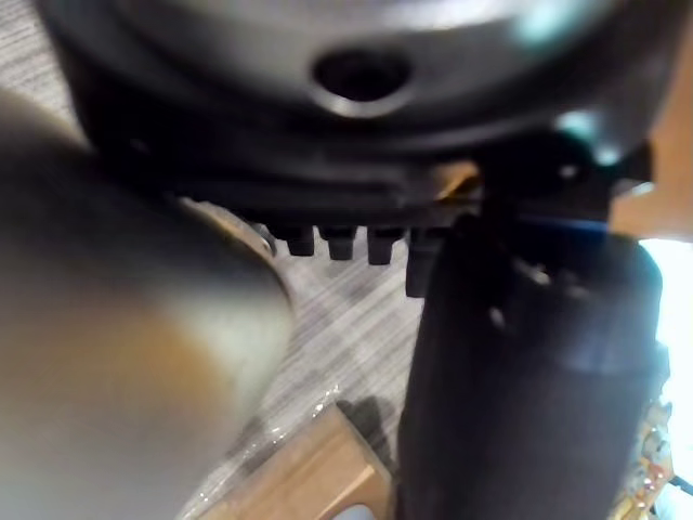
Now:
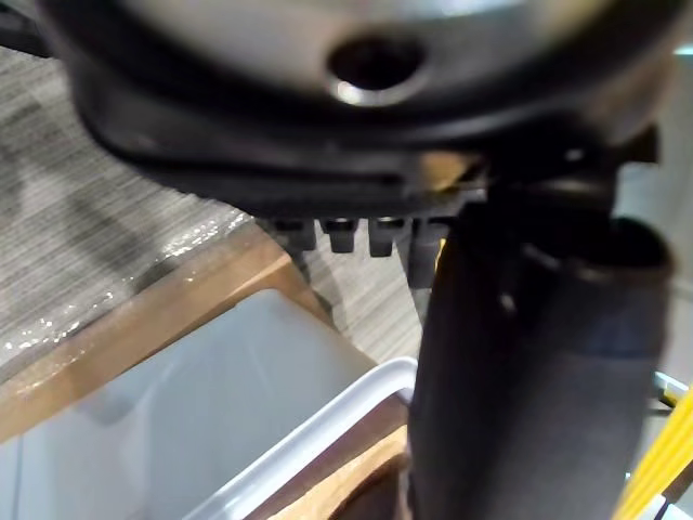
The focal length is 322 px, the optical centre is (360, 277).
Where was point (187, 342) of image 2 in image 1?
out of view
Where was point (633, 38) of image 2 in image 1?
on the gripper
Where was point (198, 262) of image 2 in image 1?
[297, 436]
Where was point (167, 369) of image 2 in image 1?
out of view
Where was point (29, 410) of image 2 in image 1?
out of view
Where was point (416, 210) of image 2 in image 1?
on the gripper
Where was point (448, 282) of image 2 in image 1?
on the gripper
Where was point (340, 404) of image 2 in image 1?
out of view
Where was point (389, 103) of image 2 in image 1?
moved
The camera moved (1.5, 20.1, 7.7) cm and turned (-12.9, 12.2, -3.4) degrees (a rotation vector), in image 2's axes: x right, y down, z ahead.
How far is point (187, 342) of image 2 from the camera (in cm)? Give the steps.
Same point in image 1: out of view, so can't triangulate
Depth by eye: about 49.2 cm
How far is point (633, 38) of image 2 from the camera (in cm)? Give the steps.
Same point in image 1: it moves with the camera, so can't triangulate
Depth by eye: about 4.0 cm
